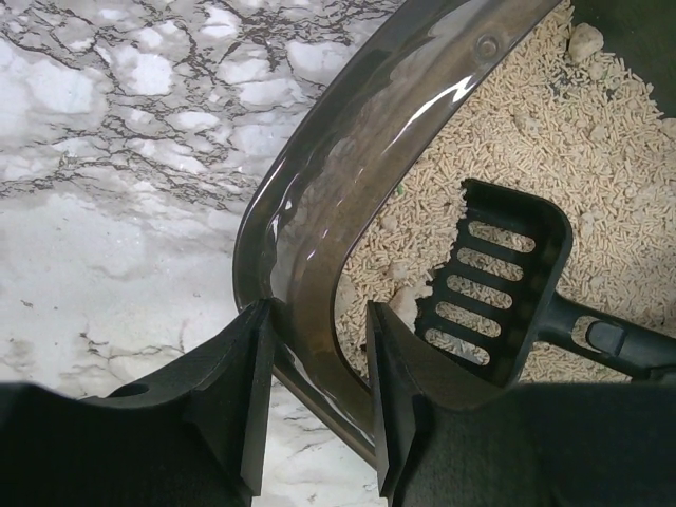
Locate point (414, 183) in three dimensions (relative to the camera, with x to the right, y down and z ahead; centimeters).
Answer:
(3.6, -3.7, 20.6)

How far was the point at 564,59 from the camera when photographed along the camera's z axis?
0.733 feet

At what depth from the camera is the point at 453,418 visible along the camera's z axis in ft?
0.144

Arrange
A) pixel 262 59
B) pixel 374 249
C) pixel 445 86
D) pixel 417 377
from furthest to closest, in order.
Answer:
pixel 262 59, pixel 374 249, pixel 445 86, pixel 417 377

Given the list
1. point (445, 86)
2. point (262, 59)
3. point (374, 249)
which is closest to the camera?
point (445, 86)

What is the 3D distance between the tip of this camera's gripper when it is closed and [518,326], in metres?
0.103

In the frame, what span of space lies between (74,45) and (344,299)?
0.187 metres

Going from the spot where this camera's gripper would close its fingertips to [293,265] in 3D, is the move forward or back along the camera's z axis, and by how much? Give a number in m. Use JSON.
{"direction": "back", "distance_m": 0.026}

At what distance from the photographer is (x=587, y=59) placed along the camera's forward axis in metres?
0.225

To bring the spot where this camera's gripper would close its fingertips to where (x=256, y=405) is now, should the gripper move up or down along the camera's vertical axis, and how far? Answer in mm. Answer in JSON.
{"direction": "down", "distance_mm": 19}

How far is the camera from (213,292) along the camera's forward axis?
232mm

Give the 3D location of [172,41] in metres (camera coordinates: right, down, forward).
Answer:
(-0.087, -0.112, 0.212)

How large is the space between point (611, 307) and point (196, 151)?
0.821 ft

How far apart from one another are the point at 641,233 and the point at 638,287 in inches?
1.25

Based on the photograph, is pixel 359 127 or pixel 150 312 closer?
pixel 359 127

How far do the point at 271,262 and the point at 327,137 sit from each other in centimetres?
4.1

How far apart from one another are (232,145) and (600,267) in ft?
0.716

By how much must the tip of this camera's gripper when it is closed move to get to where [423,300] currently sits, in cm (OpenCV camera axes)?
(4.9, 0.3, 6.5)

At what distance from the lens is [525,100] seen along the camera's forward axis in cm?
22.3

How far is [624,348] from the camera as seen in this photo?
0.573 feet

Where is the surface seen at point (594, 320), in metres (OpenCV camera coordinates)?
(0.112, 0.027, 0.181)

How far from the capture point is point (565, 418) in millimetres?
32

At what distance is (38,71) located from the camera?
208 millimetres

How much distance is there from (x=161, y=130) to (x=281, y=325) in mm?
147

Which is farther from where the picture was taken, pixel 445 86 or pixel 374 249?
pixel 374 249

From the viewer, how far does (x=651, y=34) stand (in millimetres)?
204
